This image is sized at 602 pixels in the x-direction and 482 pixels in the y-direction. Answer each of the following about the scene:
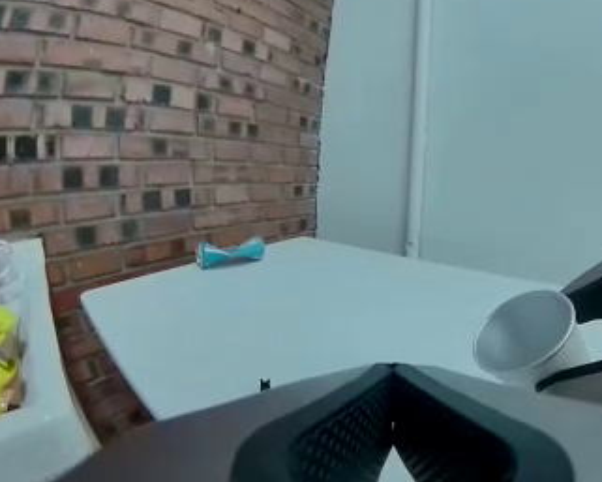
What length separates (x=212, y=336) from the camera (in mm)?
365

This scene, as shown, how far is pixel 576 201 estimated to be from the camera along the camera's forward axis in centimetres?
49.7

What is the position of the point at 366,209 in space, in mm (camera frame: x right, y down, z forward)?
(222, -110, 952)

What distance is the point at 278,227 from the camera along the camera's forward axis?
99.2cm

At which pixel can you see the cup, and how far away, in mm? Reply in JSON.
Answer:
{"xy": [526, 334], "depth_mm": 144}

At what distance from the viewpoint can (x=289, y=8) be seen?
79.7cm

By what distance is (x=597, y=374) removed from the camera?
8.5 centimetres

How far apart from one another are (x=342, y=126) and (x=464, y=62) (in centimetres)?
47.0

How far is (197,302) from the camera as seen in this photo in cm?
45.8

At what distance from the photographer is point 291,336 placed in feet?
1.191

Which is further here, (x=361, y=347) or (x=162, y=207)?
(x=162, y=207)

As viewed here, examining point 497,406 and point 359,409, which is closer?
point 497,406

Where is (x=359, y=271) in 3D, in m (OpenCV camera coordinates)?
(0.121, 0.065, 0.592)

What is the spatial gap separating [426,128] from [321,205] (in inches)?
19.32

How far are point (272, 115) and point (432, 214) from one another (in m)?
0.594

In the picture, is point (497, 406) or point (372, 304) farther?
point (372, 304)

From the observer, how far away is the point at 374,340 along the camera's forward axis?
341 millimetres

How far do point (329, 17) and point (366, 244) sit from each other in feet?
2.935
